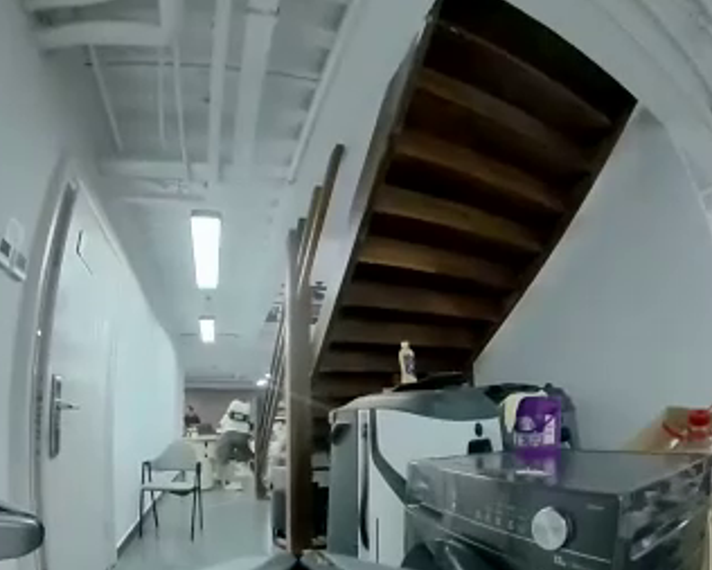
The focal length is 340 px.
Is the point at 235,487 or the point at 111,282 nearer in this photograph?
the point at 111,282

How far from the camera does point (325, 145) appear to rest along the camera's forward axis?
1.84m

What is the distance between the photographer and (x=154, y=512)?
226.8 cm

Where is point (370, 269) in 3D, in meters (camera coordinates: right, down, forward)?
(0.082, -0.088, 1.959)

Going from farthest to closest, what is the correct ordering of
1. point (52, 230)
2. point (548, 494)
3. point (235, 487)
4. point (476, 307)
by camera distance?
point (235, 487), point (476, 307), point (52, 230), point (548, 494)

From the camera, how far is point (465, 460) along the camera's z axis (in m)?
0.80

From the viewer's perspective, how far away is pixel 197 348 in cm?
366.0

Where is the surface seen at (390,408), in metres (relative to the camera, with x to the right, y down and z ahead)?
(0.139, 0.447, 1.207)

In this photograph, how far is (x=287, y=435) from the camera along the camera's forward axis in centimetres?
200.2

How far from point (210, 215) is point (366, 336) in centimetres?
127.8

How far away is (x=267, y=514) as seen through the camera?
2.75m

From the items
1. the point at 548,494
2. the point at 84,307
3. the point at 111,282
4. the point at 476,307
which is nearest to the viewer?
the point at 548,494

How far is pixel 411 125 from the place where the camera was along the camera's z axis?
1.57 meters

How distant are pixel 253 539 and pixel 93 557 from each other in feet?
4.27

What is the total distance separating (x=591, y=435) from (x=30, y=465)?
101.05 inches

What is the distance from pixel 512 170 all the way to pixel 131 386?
9.726 feet

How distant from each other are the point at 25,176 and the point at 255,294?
2834mm

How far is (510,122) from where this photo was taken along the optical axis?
159.1 cm

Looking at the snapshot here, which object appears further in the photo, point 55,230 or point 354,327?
point 354,327

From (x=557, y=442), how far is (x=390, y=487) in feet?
1.90

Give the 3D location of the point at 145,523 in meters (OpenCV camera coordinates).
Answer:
(-1.846, 2.028, 2.127)

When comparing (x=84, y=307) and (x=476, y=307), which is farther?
(x=476, y=307)

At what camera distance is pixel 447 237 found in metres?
1.94
